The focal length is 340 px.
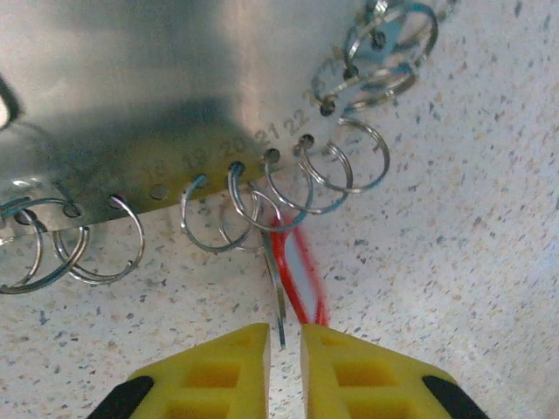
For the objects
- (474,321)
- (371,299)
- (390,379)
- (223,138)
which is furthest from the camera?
(474,321)

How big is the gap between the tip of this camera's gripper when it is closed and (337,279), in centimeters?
3.9

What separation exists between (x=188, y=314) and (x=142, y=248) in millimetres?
31

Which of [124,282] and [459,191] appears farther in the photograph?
[459,191]

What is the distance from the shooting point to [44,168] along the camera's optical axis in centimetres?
7.6

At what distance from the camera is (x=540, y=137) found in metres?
0.122

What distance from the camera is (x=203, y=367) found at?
2.81 inches

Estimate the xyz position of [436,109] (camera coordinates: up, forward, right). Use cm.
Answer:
(3.1, 10.2, 4.6)

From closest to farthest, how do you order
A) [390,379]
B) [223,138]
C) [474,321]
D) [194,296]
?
[390,379]
[223,138]
[194,296]
[474,321]

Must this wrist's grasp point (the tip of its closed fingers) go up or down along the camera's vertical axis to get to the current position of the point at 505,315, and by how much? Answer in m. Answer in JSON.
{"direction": "down", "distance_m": 0.021}

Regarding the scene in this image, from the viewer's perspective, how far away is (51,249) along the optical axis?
0.283 ft

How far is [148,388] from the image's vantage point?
0.197 ft

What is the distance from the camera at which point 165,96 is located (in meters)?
0.077

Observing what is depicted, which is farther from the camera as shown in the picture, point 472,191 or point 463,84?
point 472,191

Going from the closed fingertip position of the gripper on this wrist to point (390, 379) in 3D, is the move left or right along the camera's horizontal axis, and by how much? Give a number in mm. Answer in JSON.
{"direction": "right", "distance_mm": 20}

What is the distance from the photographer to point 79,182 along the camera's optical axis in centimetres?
8.0

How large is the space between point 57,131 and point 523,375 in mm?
307

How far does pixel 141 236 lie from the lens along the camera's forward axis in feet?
0.294

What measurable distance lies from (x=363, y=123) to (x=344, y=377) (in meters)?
0.065

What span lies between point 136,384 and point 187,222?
4.4cm

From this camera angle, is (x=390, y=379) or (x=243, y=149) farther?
(x=243, y=149)

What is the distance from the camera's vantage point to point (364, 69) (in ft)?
0.289

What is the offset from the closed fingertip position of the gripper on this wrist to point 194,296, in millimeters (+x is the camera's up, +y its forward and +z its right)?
(8, 16, -29)

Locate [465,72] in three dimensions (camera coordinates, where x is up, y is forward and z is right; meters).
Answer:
(0.041, 0.098, 0.053)

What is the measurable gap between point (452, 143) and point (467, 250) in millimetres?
55

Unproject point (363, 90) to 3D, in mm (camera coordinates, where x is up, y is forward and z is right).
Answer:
(33, 91, 22)
